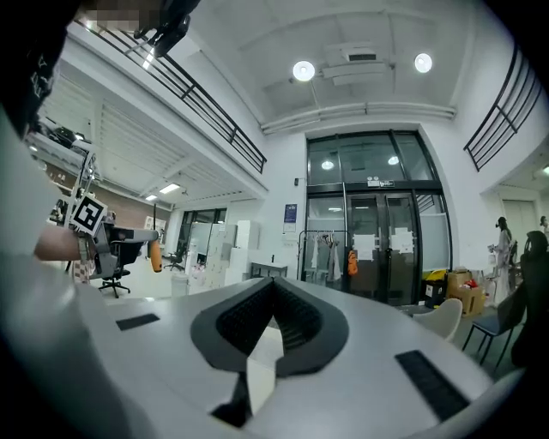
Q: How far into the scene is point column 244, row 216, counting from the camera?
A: 11.7 feet.
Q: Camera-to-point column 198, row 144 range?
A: 5.4 feet.
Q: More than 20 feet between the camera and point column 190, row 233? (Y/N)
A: N.
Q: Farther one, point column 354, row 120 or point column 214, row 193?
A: Point column 214, row 193.
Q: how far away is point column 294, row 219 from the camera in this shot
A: 9.5 feet.
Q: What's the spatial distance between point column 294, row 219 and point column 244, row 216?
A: 4.8 feet.
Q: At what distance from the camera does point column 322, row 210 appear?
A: 9.8 feet.
